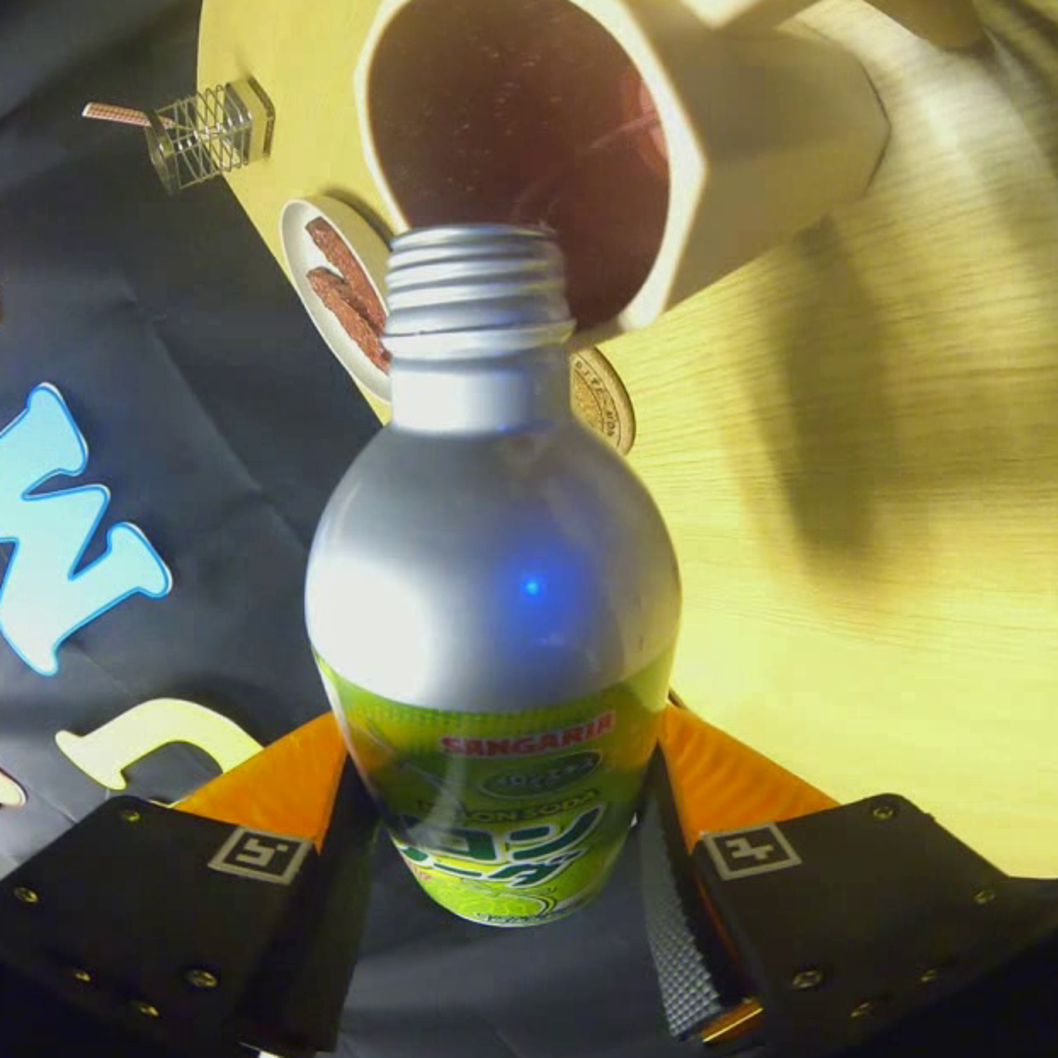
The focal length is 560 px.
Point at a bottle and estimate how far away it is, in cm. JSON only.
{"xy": [489, 568], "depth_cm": 7.3}
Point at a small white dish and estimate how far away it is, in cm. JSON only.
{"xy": [308, 208], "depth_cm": 35.8}
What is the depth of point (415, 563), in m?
0.07
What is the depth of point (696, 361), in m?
0.21
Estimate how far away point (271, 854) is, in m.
0.06
